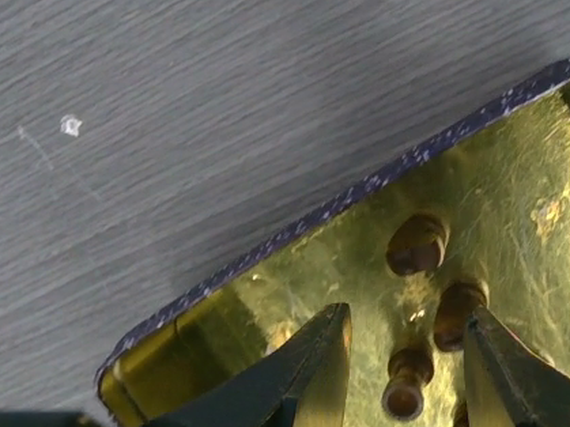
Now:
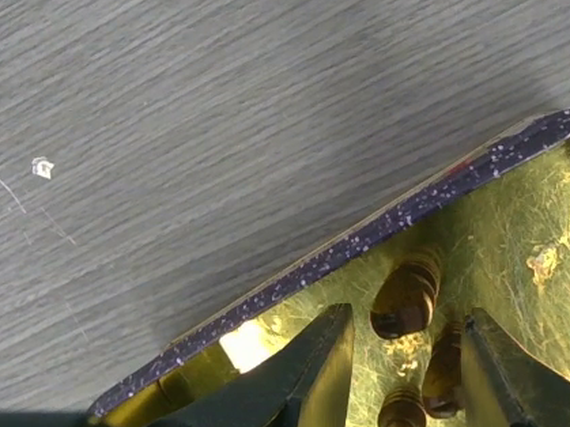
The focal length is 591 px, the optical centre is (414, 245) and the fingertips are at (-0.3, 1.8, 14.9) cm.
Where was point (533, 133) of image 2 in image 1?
[540, 79]
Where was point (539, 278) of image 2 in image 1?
[542, 230]
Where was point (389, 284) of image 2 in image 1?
[402, 230]
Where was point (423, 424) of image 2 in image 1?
[432, 371]
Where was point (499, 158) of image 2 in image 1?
[509, 100]
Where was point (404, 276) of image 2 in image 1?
[415, 223]
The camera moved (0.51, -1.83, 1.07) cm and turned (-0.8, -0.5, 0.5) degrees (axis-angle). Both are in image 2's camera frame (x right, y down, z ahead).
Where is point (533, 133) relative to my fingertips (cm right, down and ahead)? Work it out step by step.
Match in image 1: (540, 79)
Lens distortion: small
With the camera's turn undone = (540, 79) rotated by (0.8, 0.5, -0.5) degrees = (544, 69)
Parallax in y = 69 − 133 = -64 px
Pixels from centre = 69 − 245 = -176 px
Depth = (focal length × move down − pixels from centre × move ahead) / parallax = (591 × (-1.83) − (-176) × 1.07) / (-64) = (-1081.53 − (-188.32)) / (-64) = -893.21 / (-64) = 14.0 cm
Right of the camera = (x − centre x) × depth / focal length = (533 − 414) × 14.0 / 591 = 2.8 cm
Down from the camera = (y − centre y) × depth / focal length = (133 − 245) × 14.0 / 591 = -2.7 cm
Offset = (right, down, depth) − fingertips = (2.8, -2.7, 14.0) − (-0.3, 1.8, 14.9) = (3.1, -4.5, -0.9) cm
Between the fingers? no
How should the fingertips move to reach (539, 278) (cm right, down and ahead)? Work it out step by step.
Match in image 1: (542, 230)
Lens distortion: small
With the camera's turn undone = (542, 230) rotated by (0.8, 0.5, -0.5) degrees = (547, 221)
Parallax in y = 221 − 278 = -57 px
Pixels from centre = 221 − 245 = -24 px
Depth = (focal length × move down − pixels from centre × move ahead) / parallax = (591 × (-1.83) − (-24) × 1.07) / (-57) = (-1081.53 − (-25.68)) / (-57) = -1055.85 / (-57) = 18.5 cm
Right of the camera = (x − centre x) × depth / focal length = (539 − 414) × 18.5 / 591 = 3.9 cm
Down from the camera = (y − centre y) × depth / focal length = (278 − 245) × 18.5 / 591 = 1.0 cm
Offset = (right, down, depth) − fingertips = (3.9, 1.0, 18.5) − (-0.3, 1.8, 14.9) = (4.2, -0.8, 3.6) cm
Between the fingers? no
